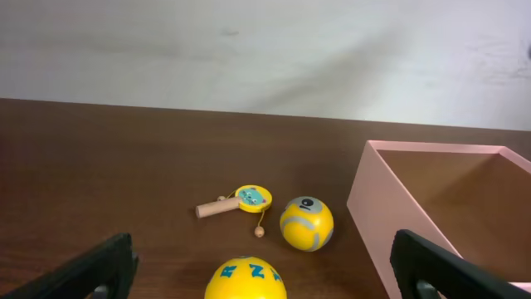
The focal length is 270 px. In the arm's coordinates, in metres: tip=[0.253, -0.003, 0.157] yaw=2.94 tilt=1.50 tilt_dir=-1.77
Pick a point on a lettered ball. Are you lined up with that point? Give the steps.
Lettered ball: at (307, 220)
Where the gripper would land if it went straight down: below the image
Gap right in the image ≈ 0.052 m
Gap up in the image ≈ 0.135 m
Image right, in the arm's axes = (cos(yaw), sin(yaw)) = (cos(2.94), sin(2.94)) = (-0.980, 0.200)
Image up, in the arm's axes = (-sin(yaw), cos(yaw)) = (-0.200, -0.980)
Move = gap right * image right + gap up * image up = 0.052 * (-0.980, 0.200) + 0.135 * (-0.200, -0.980) = (-0.078, -0.122) m
Goal = tip + move = (0.253, -0.003) + (-0.078, -0.122) = (0.175, -0.125) m
Length of the move = sqrt((-0.078)^2 + (-0.122)^2) = 0.145 m
Lined up (within 0.02 m)? 0.145 >= 0.02, so no
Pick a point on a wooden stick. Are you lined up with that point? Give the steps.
Wooden stick: at (209, 208)
Where the gripper would land if it went straight down: below the image
Gap right in the image ≈ -0.055 m
Gap up in the image ≈ 0.180 m
Image right, in the arm's axes = (cos(yaw), sin(yaw)) = (cos(2.94), sin(2.94)) = (-0.980, 0.200)
Image up, in the arm's axes = (-sin(yaw), cos(yaw)) = (-0.200, -0.980)
Move = gap right * image right + gap up * image up = -0.055 * (-0.980, 0.200) + 0.180 * (-0.200, -0.980) = (0.018, -0.187) m
Goal = tip + move = (0.253, -0.003) + (0.018, -0.187) = (0.271, -0.190) m
Length of the move = sqrt(0.018^2 + (-0.187)^2) = 0.188 m
Lined up (within 0.02 m)? 0.188 >= 0.02, so no
